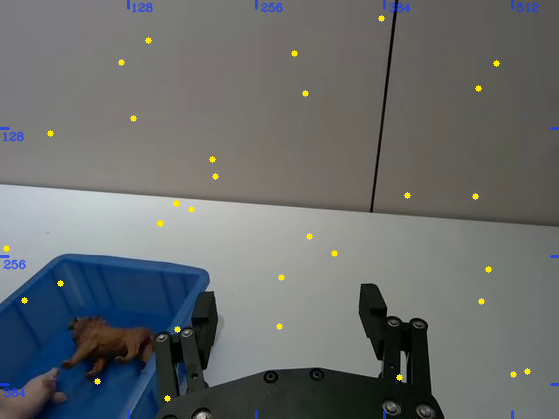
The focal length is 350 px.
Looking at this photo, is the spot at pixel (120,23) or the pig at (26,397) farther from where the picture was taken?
Of the spot at pixel (120,23) and the pig at (26,397), the more distant from the viewpoint is the spot at pixel (120,23).
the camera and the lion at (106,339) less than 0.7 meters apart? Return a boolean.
true
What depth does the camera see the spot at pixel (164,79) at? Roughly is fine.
In camera coordinates, the spot at pixel (164,79) has a depth of 0.53 meters.
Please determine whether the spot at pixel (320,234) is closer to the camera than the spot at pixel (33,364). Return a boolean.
false
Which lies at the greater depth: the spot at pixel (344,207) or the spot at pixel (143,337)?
Of the spot at pixel (344,207) and the spot at pixel (143,337), the one with the larger depth is the spot at pixel (344,207).
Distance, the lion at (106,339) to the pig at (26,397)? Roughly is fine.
The pig at (26,397) lies at a distance from the lion at (106,339) of about 0.07 meters.
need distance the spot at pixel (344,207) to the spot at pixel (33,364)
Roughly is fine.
A straight line from the spot at pixel (344,207) to the spot at pixel (33,364) would be 0.46 meters long.
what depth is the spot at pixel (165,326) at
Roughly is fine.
From where the picture was taken, the spot at pixel (165,326) is about 0.38 meters away.
